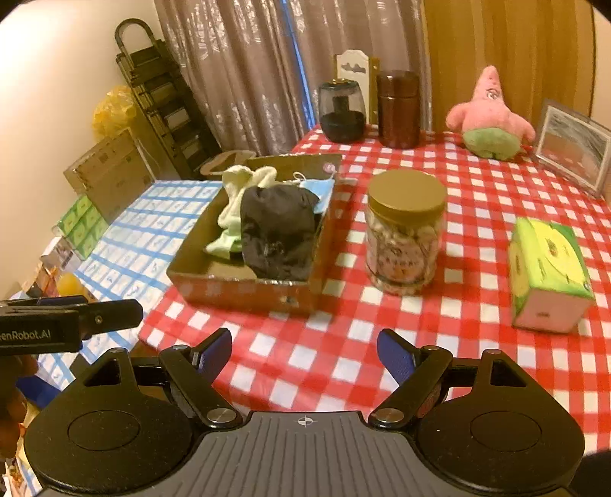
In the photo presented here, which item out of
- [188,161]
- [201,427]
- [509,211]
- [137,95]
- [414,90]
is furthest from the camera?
[188,161]

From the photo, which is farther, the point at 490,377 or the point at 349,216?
the point at 349,216

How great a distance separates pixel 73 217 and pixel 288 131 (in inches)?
57.53

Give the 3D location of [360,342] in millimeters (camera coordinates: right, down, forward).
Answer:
(64, 90, 313)

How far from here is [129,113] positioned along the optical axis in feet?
4.645

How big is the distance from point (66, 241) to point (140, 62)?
4.737 feet

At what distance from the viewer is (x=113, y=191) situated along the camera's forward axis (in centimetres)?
129.7

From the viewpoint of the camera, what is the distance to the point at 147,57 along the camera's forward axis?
150.6cm

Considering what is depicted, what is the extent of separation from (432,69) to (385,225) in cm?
61.1

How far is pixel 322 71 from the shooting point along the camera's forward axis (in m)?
1.430

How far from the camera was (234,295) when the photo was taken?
366 mm

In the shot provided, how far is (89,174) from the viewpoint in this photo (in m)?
1.144

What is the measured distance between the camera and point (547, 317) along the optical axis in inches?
9.00

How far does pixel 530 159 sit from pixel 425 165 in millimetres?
309

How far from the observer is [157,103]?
5.533 feet

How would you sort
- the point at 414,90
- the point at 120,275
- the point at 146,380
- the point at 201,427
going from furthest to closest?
the point at 120,275 → the point at 414,90 → the point at 146,380 → the point at 201,427

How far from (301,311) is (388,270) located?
0.388ft

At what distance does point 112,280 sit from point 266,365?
3.119 feet

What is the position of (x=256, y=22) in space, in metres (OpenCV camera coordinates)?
(-0.293, -1.493, 1.284)

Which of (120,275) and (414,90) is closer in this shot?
(414,90)

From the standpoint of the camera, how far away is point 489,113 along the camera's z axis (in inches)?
18.53

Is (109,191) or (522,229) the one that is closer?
(522,229)

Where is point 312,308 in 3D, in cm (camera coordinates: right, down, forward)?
(1.0, 5.4, 34.5)
